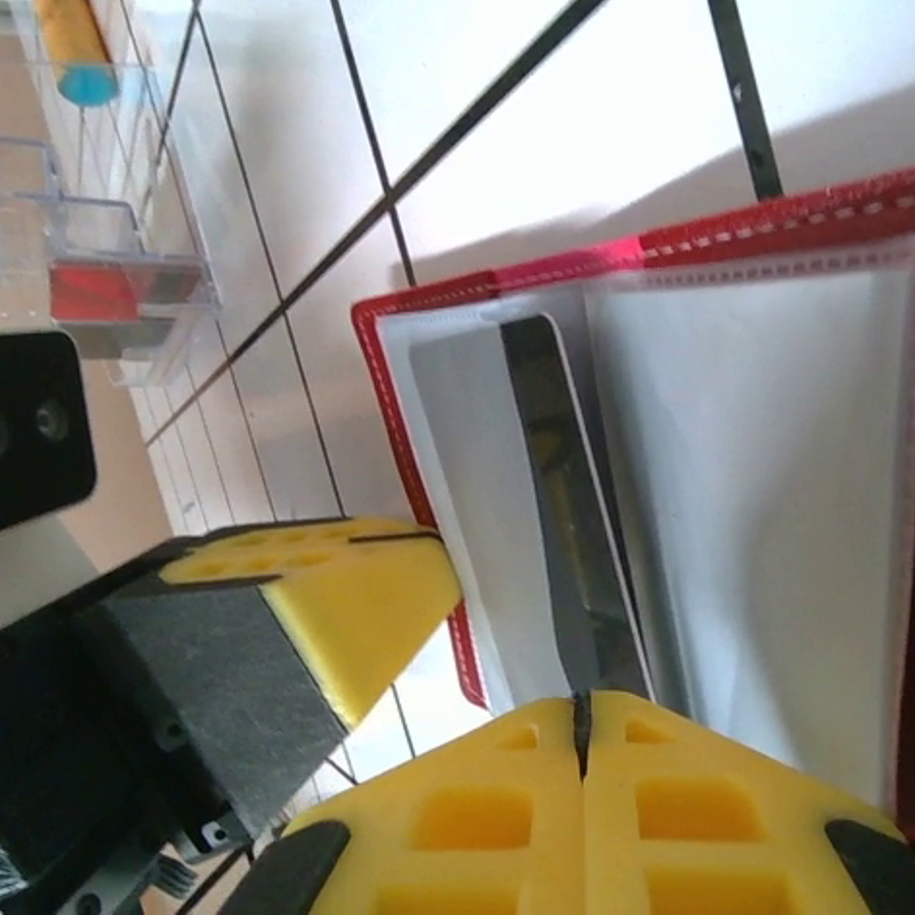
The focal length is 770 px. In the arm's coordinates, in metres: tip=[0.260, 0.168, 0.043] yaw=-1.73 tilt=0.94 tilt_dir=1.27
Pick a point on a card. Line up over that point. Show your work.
Card: pixel (481, 508)
Going straight down, the gripper lands at: (729, 663)
Error right in the picture ~ -0.057 m
Error up in the picture ~ 0.006 m
Picture right, in the arm's axes = (cos(yaw), sin(yaw)) = (cos(-1.73), sin(-1.73)) = (-0.159, -0.987)
Picture up, in the arm's axes = (-sin(yaw), cos(yaw)) = (0.987, -0.159)
Move = error right * picture right + error up * picture up = -0.057 * (-0.159, -0.987) + 0.006 * (0.987, -0.159) = (0.015, 0.055) m
Goal = tip + move = (0.260, 0.168) + (0.015, 0.055) = (0.275, 0.223) m
Distance to move = sqrt(0.015**2 + 0.055**2) = 0.057 m
Lined up already (within 0.02 m)? 0.057 >= 0.02, so no
